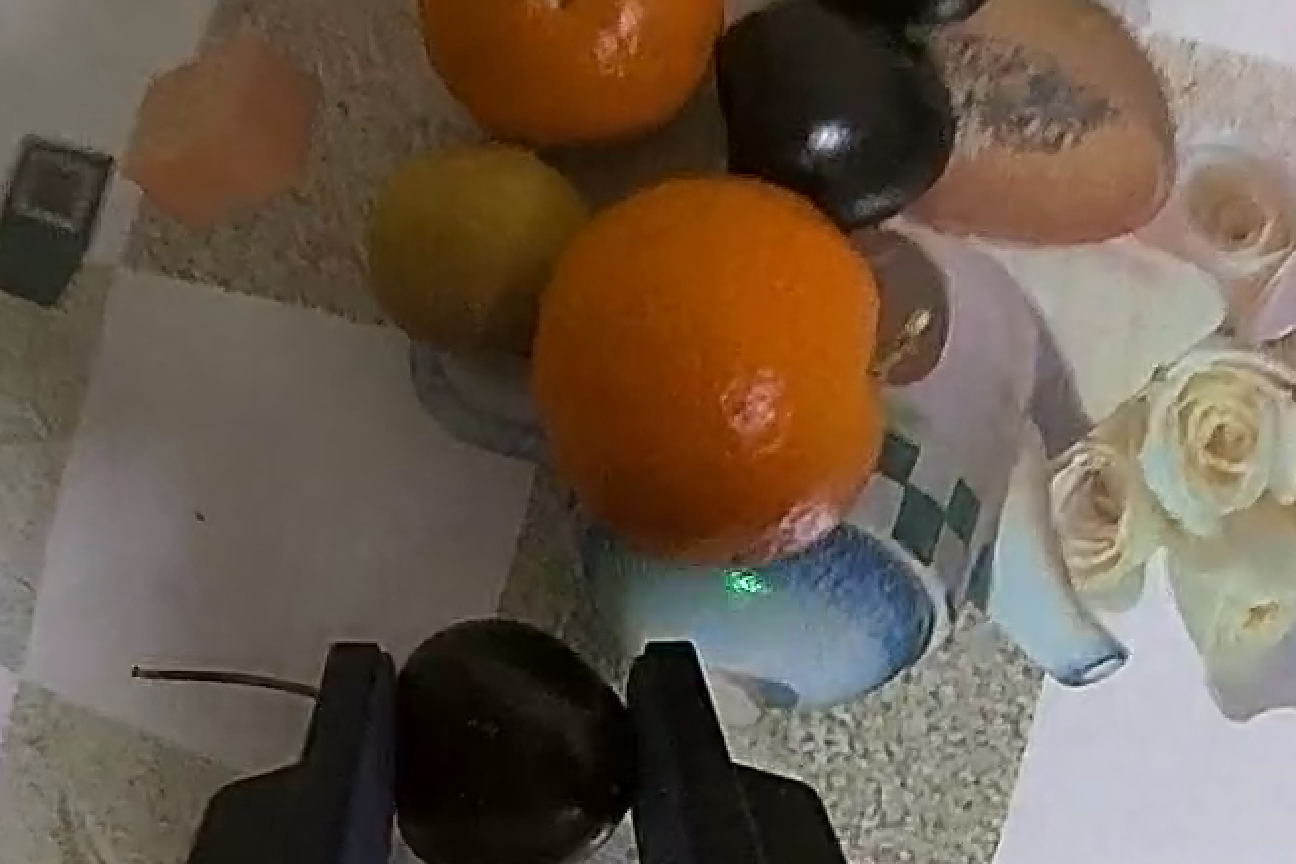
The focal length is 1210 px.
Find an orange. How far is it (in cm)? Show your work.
Pixel: (705, 326)
Edge pixels: (705, 176), (705, 561)
Size in the image = 561 - 176 = 385 px
Real size ≈ 3.9 cm
Depth = focal length × real size / size in the image = 1210 × 3.9 / 385 = 12.3 cm
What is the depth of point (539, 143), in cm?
14.5
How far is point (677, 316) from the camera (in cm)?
11.5
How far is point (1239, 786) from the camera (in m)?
0.121
